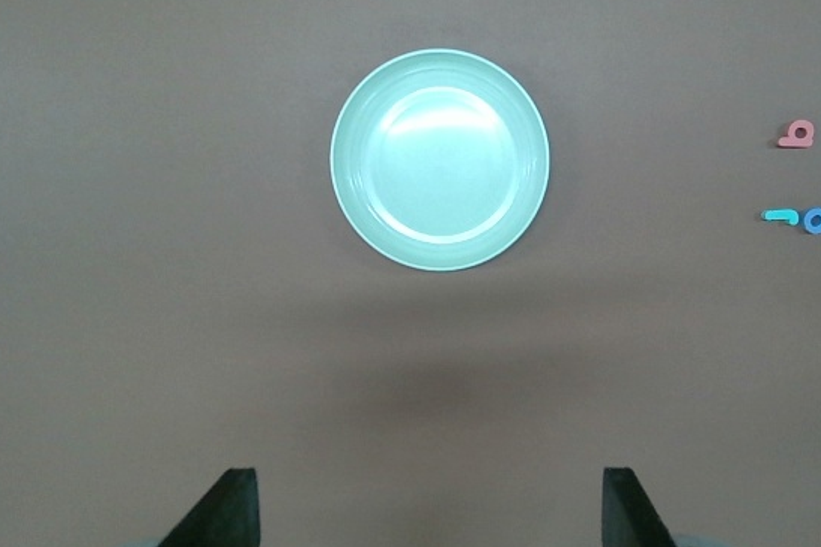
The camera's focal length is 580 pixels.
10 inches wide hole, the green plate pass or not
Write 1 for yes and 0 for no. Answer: 1
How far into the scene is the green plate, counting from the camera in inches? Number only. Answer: 21.2
